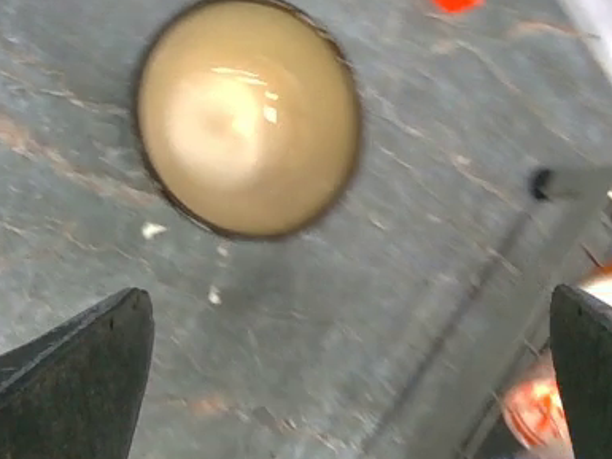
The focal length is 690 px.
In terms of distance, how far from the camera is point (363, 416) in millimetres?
406

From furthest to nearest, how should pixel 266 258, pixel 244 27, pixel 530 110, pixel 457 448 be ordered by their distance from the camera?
pixel 530 110
pixel 457 448
pixel 266 258
pixel 244 27

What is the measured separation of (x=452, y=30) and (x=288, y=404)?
0.834 ft

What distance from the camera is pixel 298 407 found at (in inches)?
15.22

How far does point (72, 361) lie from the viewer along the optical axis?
0.357 feet

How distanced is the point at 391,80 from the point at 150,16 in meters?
0.15

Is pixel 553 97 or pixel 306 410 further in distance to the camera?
pixel 553 97

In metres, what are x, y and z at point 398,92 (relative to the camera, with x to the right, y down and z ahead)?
(0.057, -0.084, 0.418)

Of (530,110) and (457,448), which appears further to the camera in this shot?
(530,110)

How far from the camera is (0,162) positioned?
317 mm

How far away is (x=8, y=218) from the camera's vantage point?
0.32 metres

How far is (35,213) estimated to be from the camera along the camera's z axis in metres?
0.32

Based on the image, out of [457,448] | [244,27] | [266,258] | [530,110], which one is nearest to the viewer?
[244,27]

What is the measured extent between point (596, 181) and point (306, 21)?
0.23 meters

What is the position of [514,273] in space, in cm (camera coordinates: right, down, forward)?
(14.4, 3.1, 46.3)

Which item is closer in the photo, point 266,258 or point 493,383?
point 266,258

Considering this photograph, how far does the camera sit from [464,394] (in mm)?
438

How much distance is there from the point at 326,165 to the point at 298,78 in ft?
0.14

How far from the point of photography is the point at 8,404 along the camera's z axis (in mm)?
90

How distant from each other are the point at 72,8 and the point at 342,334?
0.22 meters

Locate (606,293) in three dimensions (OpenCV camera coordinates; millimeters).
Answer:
(173, 37, 383)

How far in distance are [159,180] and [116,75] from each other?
7.8 centimetres

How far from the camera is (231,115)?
35.4 cm
